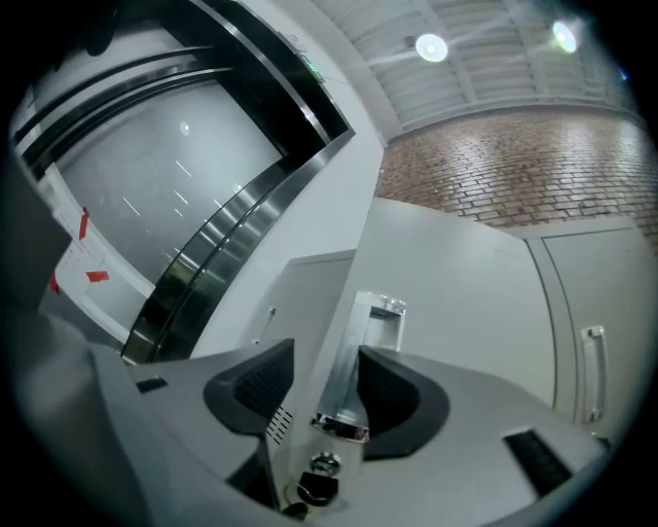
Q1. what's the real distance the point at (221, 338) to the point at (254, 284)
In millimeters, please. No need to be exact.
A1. My estimate is 183 mm.

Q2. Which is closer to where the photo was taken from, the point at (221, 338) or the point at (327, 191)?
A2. The point at (221, 338) is closest.

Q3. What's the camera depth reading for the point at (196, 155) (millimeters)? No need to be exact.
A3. Roughly 479 mm.

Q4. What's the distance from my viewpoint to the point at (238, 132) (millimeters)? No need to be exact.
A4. Roughly 626 mm.

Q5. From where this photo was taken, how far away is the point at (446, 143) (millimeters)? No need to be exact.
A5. Looks like 1301 mm.

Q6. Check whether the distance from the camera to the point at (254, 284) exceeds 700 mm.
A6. no

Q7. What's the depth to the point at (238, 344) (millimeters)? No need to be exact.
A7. Close to 382 mm.

